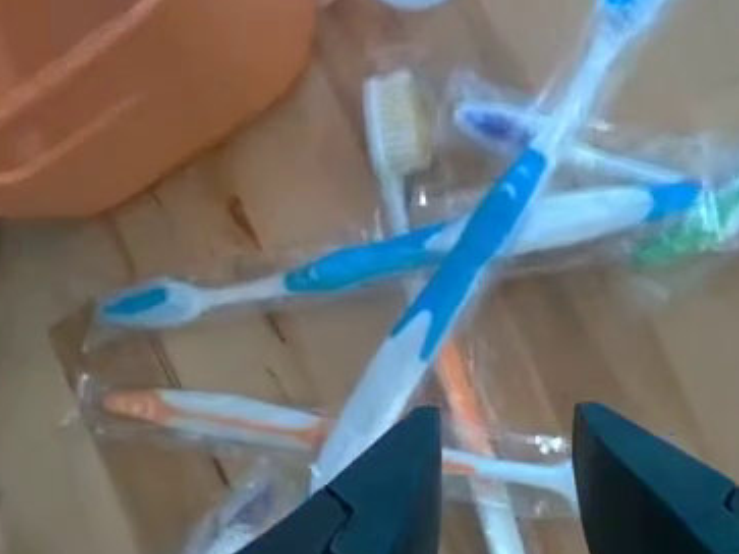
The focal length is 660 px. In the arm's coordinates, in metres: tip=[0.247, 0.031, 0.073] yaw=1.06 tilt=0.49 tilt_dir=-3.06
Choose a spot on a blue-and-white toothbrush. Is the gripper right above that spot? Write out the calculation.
Blue-and-white toothbrush: pixel (473, 253)
Where the gripper would land: (575, 390)
Offset right in the picture ≈ -0.023 m
Offset up in the picture ≈ 0.037 m
Picture right, in the arm's axes = (cos(yaw), sin(yaw)) = (cos(1.06), sin(1.06)) = (0.489, 0.872)
Picture up, in the arm's axes = (-sin(yaw), cos(yaw)) = (-0.872, 0.489)
Move = offset right * picture right + offset up * picture up = -0.023 * (0.489, 0.872) + 0.037 * (-0.872, 0.489) = (-0.044, -0.002) m
New position = tip + move = (0.247, 0.031) + (-0.044, -0.002) = (0.203, 0.029) m
Distance to move = sqrt((-0.044)^2 + (-0.002)^2) = 0.044 m
Lined up (within 0.02 m)? 0.044 >= 0.02, so no
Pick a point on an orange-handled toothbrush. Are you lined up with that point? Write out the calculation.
Orange-handled toothbrush: pixel (300, 420)
Where the gripper would land: (575, 390)
Offset right in the picture ≈ -0.085 m
Offset up in the picture ≈ -0.011 m
Picture right, in the arm's axes = (cos(yaw), sin(yaw)) = (cos(1.06), sin(1.06)) = (0.489, 0.872)
Picture up, in the arm's axes = (-sin(yaw), cos(yaw)) = (-0.872, 0.489)
Move = offset right * picture right + offset up * picture up = -0.085 * (0.489, 0.872) + (-0.011) * (-0.872, 0.489) = (-0.032, -0.079) m
New position = tip + move = (0.247, 0.031) + (-0.032, -0.079) = (0.215, -0.048) m
Distance to move = sqrt((-0.032)^2 + (-0.079)^2) = 0.085 m
Lined up (within 0.02 m)? 0.085 >= 0.02, so no
